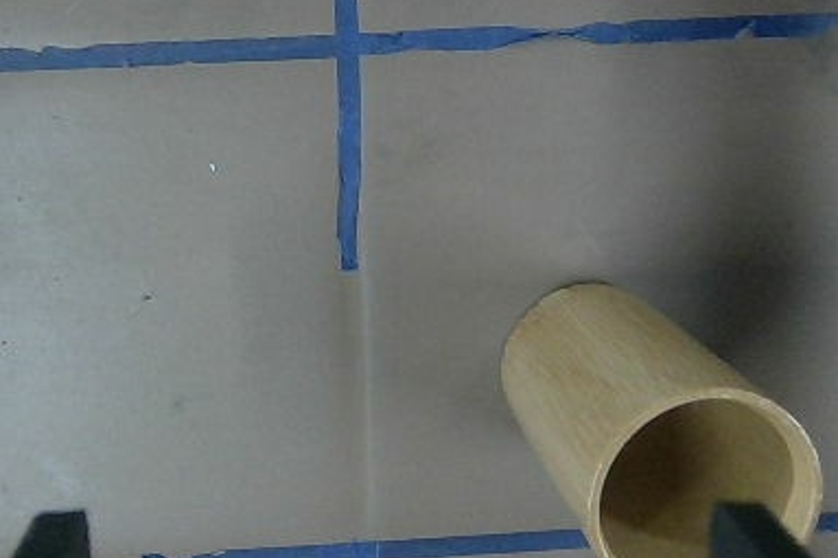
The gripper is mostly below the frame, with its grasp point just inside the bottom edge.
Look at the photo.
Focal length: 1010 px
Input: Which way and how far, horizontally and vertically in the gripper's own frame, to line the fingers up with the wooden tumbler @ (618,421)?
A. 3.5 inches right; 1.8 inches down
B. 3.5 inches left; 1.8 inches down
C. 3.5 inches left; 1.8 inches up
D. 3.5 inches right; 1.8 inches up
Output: A. 3.5 inches right; 1.8 inches down
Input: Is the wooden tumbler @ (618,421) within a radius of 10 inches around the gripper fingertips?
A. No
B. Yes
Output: B. Yes
